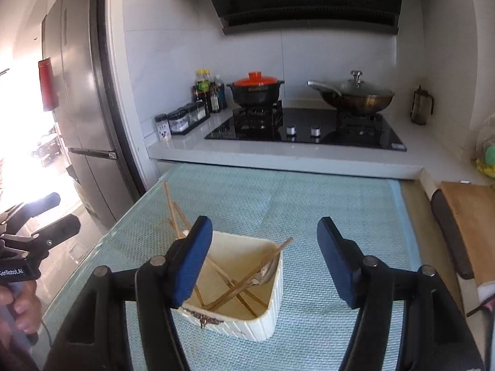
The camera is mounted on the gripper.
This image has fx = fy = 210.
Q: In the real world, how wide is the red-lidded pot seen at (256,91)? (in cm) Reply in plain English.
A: The real width of the red-lidded pot seen at (256,91) is roughly 20.3 cm.
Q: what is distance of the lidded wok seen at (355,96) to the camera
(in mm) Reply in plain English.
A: The estimated depth of the lidded wok seen at (355,96) from the camera is 637 mm.
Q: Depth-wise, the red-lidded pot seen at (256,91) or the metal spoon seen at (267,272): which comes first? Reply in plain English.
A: Looking at the red-lidded pot seen at (256,91) and the metal spoon seen at (267,272), the camera sits closer to the metal spoon.
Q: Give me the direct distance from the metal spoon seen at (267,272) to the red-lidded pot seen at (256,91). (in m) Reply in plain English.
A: The segment joining the metal spoon seen at (267,272) and the red-lidded pot seen at (256,91) has a length of 0.696 m.
